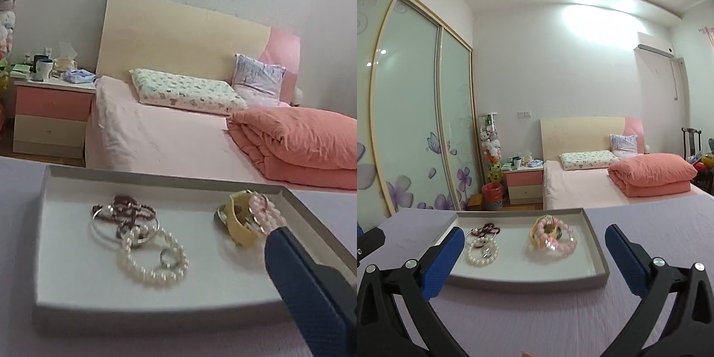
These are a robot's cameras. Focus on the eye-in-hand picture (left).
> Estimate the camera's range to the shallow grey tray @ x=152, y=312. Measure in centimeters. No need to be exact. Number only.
23
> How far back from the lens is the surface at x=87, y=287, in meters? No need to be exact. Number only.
0.28
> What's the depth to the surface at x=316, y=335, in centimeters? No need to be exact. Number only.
8
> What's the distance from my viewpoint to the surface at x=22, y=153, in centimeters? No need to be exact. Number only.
192
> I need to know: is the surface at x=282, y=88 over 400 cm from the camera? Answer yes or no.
No
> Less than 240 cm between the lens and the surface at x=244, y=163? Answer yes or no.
Yes
